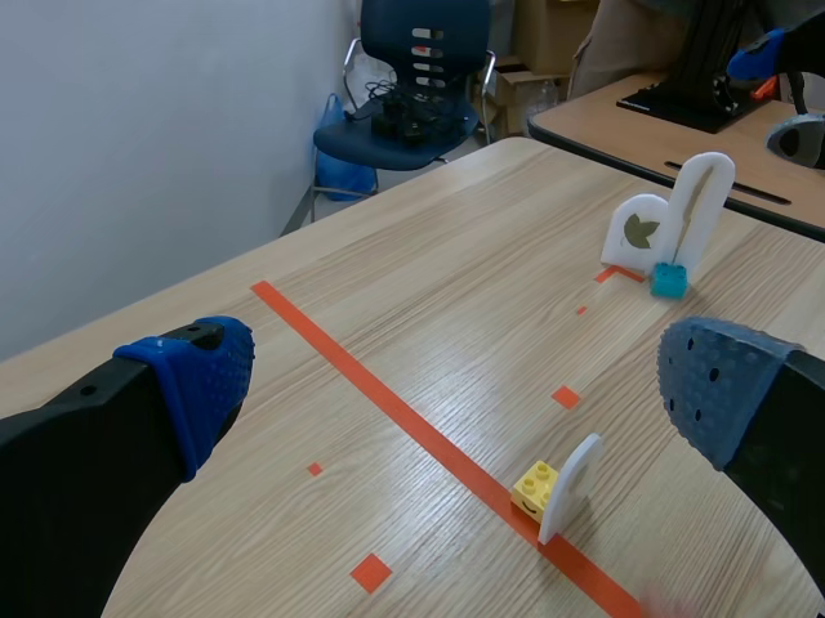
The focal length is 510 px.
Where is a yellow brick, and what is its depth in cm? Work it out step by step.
Location: (531, 492)
Endpoints: (524, 510), (542, 463)
Size in the image = √((542 − 524)² + (510 − 463)²) = 50 px
True size ≈ 3.5 cm
Distance from the camera = focal length × true size ÷ size in the image = 510 × 3.5 ÷ 50 = 35.7 cm
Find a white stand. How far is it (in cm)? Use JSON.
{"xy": [576, 477], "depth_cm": 31.8}
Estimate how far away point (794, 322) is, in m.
0.50
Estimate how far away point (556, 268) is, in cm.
57.4
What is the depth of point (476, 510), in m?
0.36
